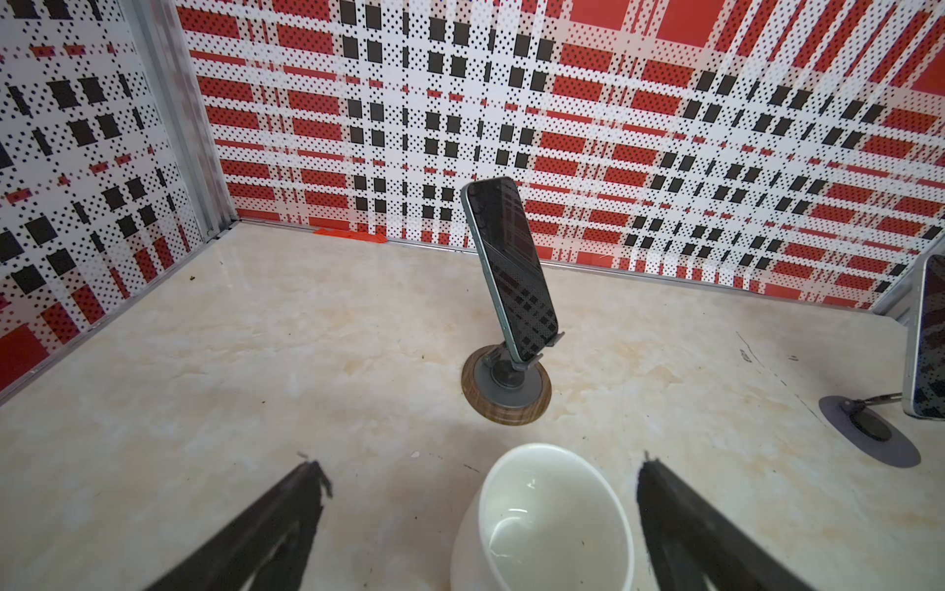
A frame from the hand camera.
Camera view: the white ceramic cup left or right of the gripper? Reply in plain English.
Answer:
Aligning the TCP with the white ceramic cup requires a shift to the right.
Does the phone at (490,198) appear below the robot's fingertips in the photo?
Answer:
No.
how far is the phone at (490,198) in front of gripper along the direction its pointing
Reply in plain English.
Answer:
Depth-wise, along the approach, the phone at (490,198) lies in front of the fingers by 0.217 meters.
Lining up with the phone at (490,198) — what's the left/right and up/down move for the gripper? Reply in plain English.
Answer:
The horizontal and vertical correction to target the phone at (490,198) is 0.011 meters right and 0.029 meters up.
